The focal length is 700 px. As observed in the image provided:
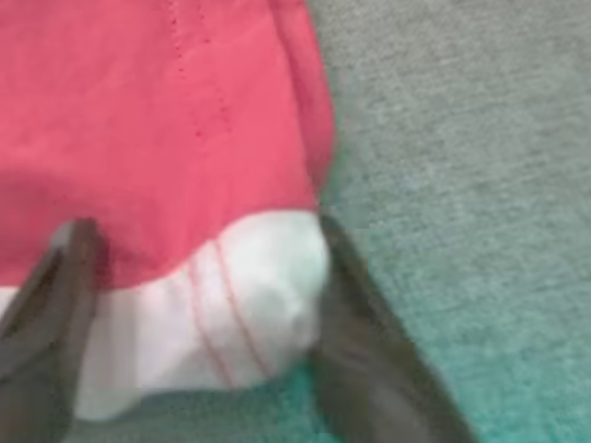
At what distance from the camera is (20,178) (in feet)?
0.35

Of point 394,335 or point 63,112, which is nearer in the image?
point 394,335

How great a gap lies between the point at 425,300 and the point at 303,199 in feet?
0.07

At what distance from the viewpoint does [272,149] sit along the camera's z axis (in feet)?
0.36

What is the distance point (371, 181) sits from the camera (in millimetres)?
110

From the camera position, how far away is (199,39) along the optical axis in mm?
122

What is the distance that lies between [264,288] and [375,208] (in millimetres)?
24

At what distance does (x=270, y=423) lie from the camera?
0.309 feet

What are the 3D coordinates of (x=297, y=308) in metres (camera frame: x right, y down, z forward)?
(0.000, 0.011, 0.093)

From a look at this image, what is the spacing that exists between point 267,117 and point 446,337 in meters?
0.04

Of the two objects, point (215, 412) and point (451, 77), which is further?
point (451, 77)

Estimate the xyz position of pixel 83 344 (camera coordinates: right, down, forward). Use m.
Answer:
(-0.028, 0.016, 0.089)

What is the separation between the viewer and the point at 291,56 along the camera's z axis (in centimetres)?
12.1

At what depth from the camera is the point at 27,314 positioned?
87 millimetres

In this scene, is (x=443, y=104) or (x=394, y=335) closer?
(x=394, y=335)

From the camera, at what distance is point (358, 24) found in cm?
12.6

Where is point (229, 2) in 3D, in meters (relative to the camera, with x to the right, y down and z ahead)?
(-0.012, -0.040, 0.125)

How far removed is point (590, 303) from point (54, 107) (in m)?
0.09

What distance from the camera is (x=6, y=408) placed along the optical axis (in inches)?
2.85

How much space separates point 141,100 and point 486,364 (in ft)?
0.22
